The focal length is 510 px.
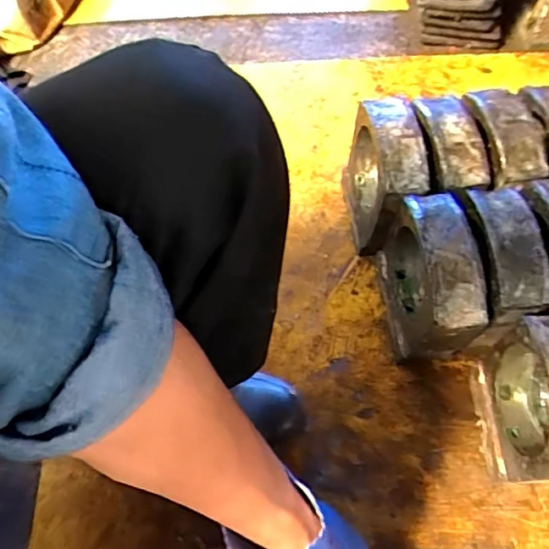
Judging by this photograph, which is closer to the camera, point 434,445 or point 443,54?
point 434,445

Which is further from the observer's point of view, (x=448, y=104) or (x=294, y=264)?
(x=294, y=264)

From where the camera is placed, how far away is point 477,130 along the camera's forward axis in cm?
63.2

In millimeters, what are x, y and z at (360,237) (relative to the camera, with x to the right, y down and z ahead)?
(128, -55, 755)

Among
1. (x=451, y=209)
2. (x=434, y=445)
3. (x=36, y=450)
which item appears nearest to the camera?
(x=36, y=450)

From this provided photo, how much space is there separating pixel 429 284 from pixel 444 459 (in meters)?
0.242

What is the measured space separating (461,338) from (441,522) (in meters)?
0.225

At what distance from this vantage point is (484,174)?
624 mm

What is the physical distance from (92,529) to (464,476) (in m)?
0.460

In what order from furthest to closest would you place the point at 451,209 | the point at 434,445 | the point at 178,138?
the point at 434,445
the point at 451,209
the point at 178,138

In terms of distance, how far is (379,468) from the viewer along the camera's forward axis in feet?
2.108

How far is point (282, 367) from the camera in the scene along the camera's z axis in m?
0.706

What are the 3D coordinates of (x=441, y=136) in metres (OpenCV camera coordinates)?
(0.209, -0.172, 0.634)

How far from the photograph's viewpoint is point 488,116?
643 mm

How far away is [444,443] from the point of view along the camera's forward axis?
65.4 centimetres

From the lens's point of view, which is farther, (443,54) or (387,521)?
(443,54)

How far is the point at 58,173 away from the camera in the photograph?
0.744ft

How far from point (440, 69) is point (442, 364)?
0.527m

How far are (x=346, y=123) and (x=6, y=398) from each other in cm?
72.1

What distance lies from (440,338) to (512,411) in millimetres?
133

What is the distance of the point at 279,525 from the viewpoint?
0.382 metres

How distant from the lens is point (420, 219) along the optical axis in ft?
1.940

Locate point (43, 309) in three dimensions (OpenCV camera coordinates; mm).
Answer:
(-94, 14, 206)
